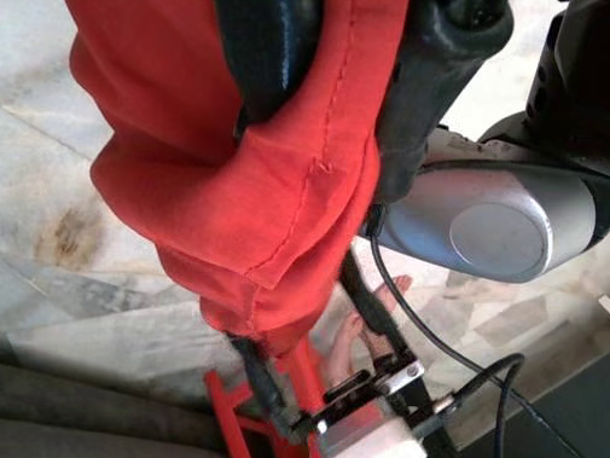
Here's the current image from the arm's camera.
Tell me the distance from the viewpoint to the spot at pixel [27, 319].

105.8 centimeters

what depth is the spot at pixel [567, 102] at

24.3 centimeters

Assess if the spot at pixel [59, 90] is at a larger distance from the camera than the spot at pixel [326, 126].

yes

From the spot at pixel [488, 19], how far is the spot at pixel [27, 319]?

120.2 centimeters

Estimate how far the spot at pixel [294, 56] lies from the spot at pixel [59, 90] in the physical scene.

85.4 centimeters

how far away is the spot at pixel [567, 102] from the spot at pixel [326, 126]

23.2 centimeters

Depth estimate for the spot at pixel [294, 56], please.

5.8 centimeters

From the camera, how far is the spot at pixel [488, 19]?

6.0 centimeters

